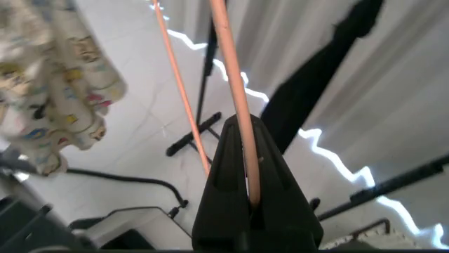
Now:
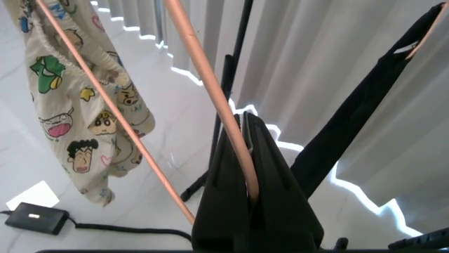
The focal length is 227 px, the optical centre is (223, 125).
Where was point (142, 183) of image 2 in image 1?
[131, 136]
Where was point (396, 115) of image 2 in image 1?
[375, 83]
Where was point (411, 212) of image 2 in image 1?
[380, 179]
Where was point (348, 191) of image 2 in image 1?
[326, 158]
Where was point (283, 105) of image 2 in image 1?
[272, 71]
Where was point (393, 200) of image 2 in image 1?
[366, 167]
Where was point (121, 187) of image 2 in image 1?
[109, 139]
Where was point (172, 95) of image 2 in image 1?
[164, 57]
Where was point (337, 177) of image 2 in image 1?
[317, 146]
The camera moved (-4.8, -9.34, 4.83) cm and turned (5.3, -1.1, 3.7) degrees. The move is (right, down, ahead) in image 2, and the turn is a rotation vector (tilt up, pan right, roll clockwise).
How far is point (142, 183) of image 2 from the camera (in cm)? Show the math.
In image 1: (131, 136)
Lens distortion: small
Corrected for the turn = (131, 136) rotated by (-5.3, 1.1, -3.7) degrees = (137, 163)
Shift in y = 163 - 183 = -20 px
Pixels from centre = 163 - 125 = 38 px
Depth = (focal length · move down - pixels from centre · move ahead) / shift = (227 · (-9.34) - 38 · 4.83) / (-20) = (-2120.18 - 183.54) / (-20) = -2303.72 / (-20) = 115.2 cm
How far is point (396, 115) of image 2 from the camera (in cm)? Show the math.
In image 1: (375, 83)
Lens distortion: small
Corrected for the turn = (375, 83) rotated by (-5.3, 1.1, -3.7) degrees = (377, 94)
Shift in y = 94 - 115 = -21 px
Pixels from centre = 94 - 125 = -31 px
Depth = (focal length · move down - pixels from centre · move ahead) / shift = (227 · (-9.34) - (-31) · 4.83) / (-21) = (-2120.18 - (-149.73)) / (-21) = -1970.45 / (-21) = 93.8 cm
